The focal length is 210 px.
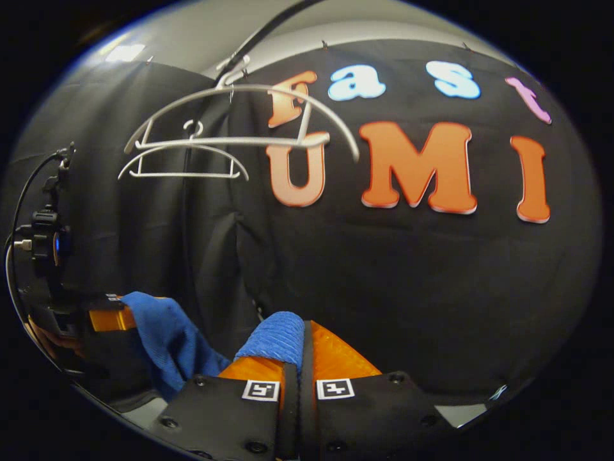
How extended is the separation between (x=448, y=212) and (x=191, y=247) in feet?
3.427

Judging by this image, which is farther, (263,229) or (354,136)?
(263,229)

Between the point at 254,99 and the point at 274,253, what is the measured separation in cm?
94.0

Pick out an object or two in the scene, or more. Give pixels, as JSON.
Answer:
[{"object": "dark curved rail", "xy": [263, 32]}]

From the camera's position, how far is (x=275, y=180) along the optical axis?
2.751 feet

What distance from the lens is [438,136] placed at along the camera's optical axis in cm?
46.1

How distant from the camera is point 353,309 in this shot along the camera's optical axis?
70.7 centimetres

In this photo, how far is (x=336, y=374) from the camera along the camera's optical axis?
7.3 centimetres

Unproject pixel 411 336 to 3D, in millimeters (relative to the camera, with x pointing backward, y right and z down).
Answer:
(-573, 382, 425)

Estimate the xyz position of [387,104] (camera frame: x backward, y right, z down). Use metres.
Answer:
(-0.538, 0.282, -0.493)

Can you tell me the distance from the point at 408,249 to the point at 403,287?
142 millimetres

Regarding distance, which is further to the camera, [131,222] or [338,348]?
[131,222]

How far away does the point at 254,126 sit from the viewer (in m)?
0.887

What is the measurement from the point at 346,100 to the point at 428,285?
775 millimetres

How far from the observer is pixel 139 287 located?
60.5 cm

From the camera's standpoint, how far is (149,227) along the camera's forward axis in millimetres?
650

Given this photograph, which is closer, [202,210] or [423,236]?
[423,236]

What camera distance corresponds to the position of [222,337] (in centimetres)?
93.7
